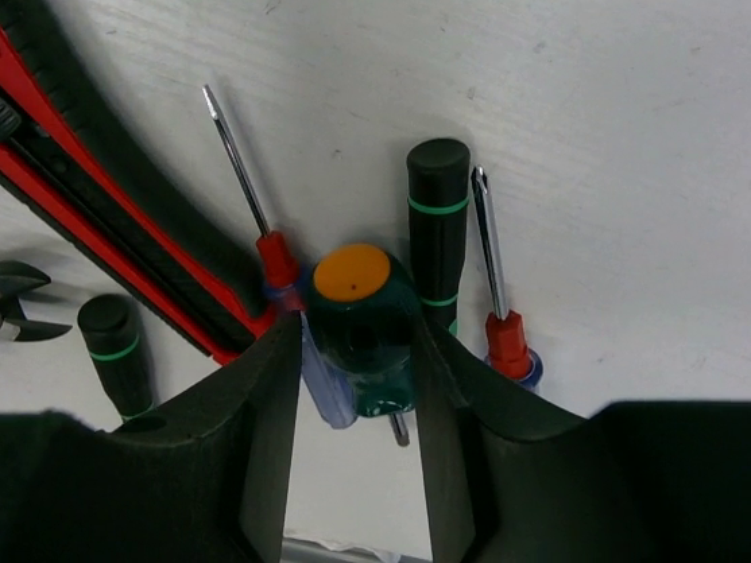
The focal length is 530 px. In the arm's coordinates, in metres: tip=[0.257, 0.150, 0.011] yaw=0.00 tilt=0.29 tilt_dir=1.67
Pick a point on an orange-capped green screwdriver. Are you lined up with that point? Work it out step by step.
Orange-capped green screwdriver: at (351, 283)
Spot straight below the gripper: (352, 326)
Gap right in the picture ≈ 0.000 m
Gap up in the picture ≈ 0.013 m
Picture right, in the arm's axes = (cos(yaw), sin(yaw)) = (cos(0.00), sin(0.00)) = (1.000, 0.000)
Picture up, in the arm's axes = (-sin(yaw), cos(yaw)) = (0.000, 1.000)
Move = gap right * picture right + gap up * picture up = 0.000 * (1.000, 0.000) + 0.013 * (0.000, 1.000) = (0.000, 0.013) m
New position = tip + move = (0.257, 0.150) + (0.000, 0.013) = (0.257, 0.163) m
Distance to move = sqrt(0.000^2 + 0.013^2) = 0.013 m
Lined up (within 0.02 m)? 0.013 < 0.02, so yes
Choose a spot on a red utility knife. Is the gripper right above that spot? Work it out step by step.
Red utility knife: at (69, 152)
Spot straight below the gripper: (352, 326)
Gap right in the picture ≈ -0.071 m
Gap up in the picture ≈ 0.048 m
Picture right, in the arm's axes = (cos(yaw), sin(yaw)) = (cos(0.00), sin(0.00)) = (1.000, 0.000)
Picture up, in the arm's axes = (-sin(yaw), cos(yaw)) = (0.000, 1.000)
Move = gap right * picture right + gap up * picture up = -0.071 * (1.000, 0.000) + 0.048 * (0.000, 1.000) = (-0.071, 0.048) m
New position = tip + move = (0.257, 0.150) + (-0.071, 0.048) = (0.186, 0.198) m
Distance to move = sqrt((-0.071)^2 + 0.048^2) = 0.086 m
Lined up (within 0.02 m)? 0.086 >= 0.02, so no
